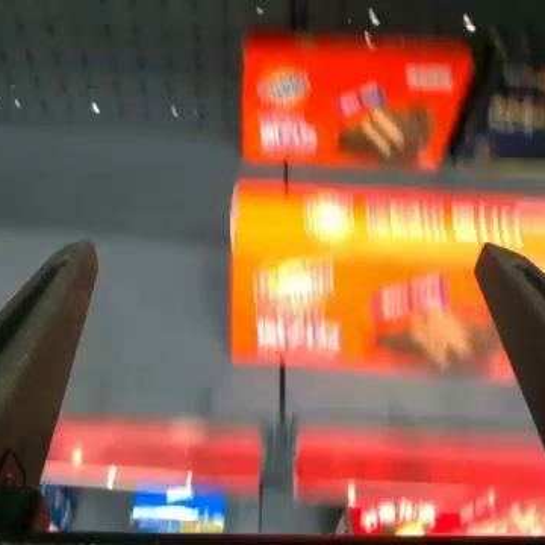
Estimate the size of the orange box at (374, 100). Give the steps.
Physical size ~ 18.2 cm
Opposite edges: (242, 96), (460, 103)
Size in pixels = sqrt((460 - 242)**2 + (103 - 96)**2) = 218 px
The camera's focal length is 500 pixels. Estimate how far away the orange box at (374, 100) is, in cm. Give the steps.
Distance = focal length * physical size / size in pixels = 500 * 18.2 / 218 = 41.7 cm
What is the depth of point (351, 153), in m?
0.45
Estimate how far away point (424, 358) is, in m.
0.29
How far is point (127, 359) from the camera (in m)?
0.31
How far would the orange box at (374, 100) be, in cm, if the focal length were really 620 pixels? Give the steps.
Distance = focal length * physical size / size in pixels = 620 * 18.2 / 218 = 51.8 cm
